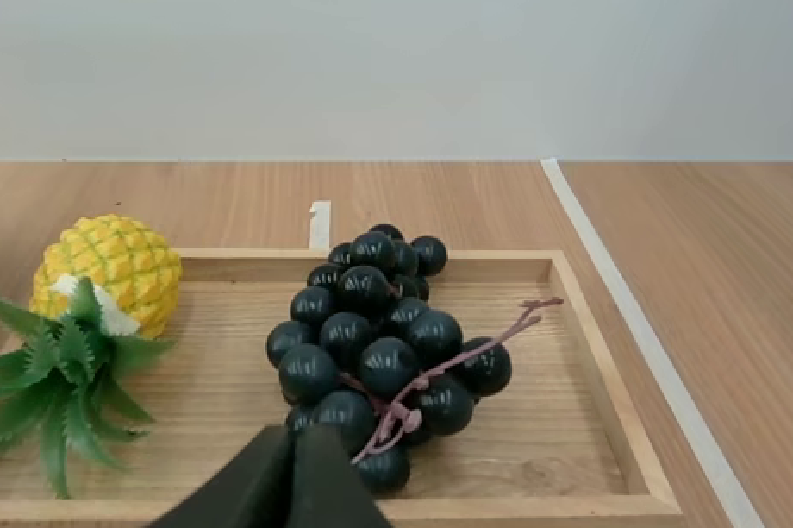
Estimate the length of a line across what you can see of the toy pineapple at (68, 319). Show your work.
True span ≈ 9.7 cm
Edges: (23, 440), (107, 216)
Span in pixels = √((107 - 23)² + (440 - 216)²) = 239 px
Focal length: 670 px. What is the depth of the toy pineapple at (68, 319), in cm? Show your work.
Depth = focal length · true span / span in pixels = 670 · 9.7 / 239 = 27.2 cm
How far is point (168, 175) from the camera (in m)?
0.462
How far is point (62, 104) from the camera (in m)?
0.453
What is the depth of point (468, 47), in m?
0.440
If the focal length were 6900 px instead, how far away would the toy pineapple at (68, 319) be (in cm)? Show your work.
Depth = focal length · true span / span in pixels = 6900 · 9.7 / 239 = 280.0 cm
